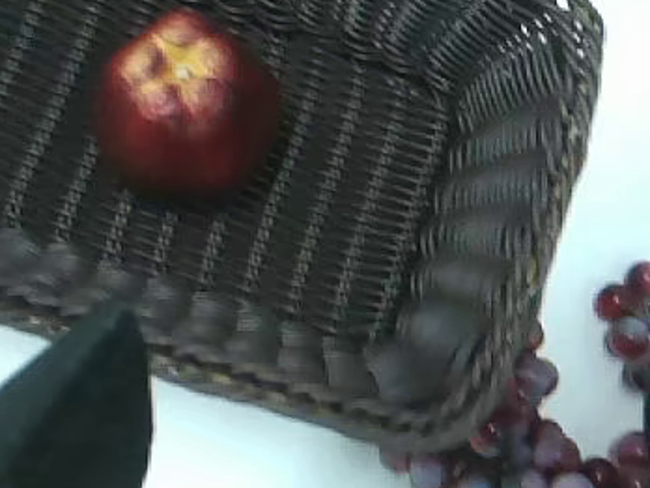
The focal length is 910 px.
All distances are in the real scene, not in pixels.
The Euclidean distance from the spot at pixel (495, 131) to the spot at pixel (432, 206) measures 5.2 cm.
The spot at pixel (522, 281) lies at roughly 33.4 cm from the camera.
As the crow flies, the spot at pixel (522, 281) to the spot at pixel (195, 401) is 15.6 cm.
Going straight from the spot at pixel (49, 421) to the spot at pixel (256, 236) covers 31.7 cm.
The z-distance from the camera to the spot at pixel (202, 242) is 41.0 cm.
Of the spot at pixel (256, 236) and the spot at pixel (49, 421), the shallower in depth is the spot at pixel (49, 421).
